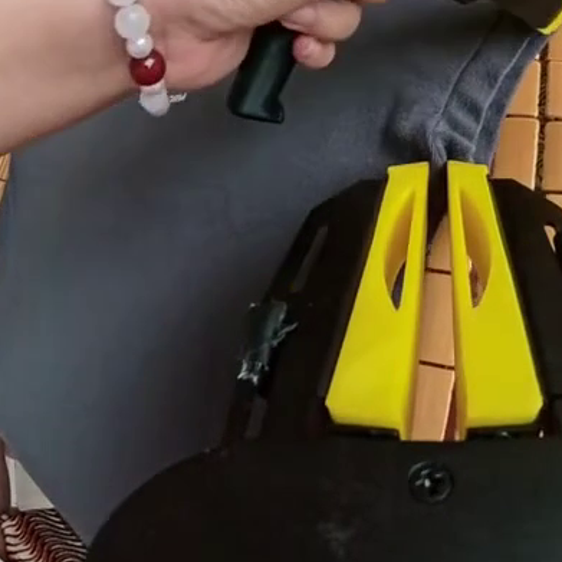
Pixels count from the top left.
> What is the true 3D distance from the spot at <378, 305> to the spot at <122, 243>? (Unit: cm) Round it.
27 cm
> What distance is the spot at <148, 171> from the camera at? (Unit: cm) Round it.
30 cm
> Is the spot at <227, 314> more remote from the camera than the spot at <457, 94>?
yes
